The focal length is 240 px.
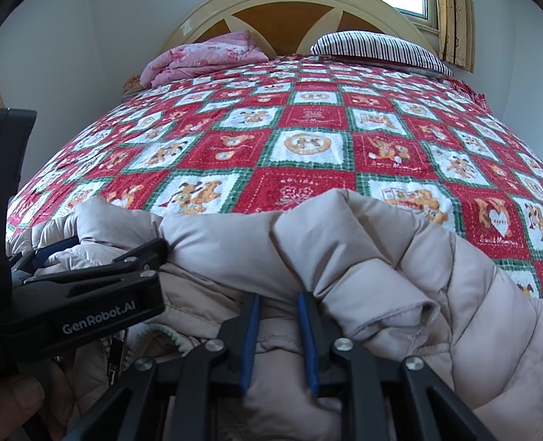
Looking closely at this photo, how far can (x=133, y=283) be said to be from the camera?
78mm

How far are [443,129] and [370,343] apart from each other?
0.370 metres

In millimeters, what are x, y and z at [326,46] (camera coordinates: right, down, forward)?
(220, -736, 766)

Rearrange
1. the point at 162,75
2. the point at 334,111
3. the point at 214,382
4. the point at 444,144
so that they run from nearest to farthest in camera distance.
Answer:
the point at 214,382, the point at 444,144, the point at 334,111, the point at 162,75

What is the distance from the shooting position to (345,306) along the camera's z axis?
0.091 m

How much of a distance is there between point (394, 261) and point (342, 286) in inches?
1.32

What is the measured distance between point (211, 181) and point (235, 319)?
14.5 centimetres

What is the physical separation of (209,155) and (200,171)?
0.106 feet

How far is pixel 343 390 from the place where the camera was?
57mm

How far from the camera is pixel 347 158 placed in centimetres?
21.3

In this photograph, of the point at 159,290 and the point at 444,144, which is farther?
the point at 444,144

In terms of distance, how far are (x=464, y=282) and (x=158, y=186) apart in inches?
9.93

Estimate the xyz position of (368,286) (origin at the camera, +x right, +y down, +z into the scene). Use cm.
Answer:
(4.1, 2.7, 9.0)

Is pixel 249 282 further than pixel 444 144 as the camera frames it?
No

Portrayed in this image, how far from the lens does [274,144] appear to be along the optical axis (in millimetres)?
243

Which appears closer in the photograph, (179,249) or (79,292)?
(79,292)

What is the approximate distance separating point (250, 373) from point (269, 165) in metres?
0.178

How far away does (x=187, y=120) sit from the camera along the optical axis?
358 millimetres

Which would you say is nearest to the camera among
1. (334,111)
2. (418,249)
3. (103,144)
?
(418,249)

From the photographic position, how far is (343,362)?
0.210 feet

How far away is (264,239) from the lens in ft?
0.386

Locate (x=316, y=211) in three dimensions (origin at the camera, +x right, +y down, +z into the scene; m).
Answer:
(0.022, -0.004, 0.112)

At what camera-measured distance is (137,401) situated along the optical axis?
0.141ft
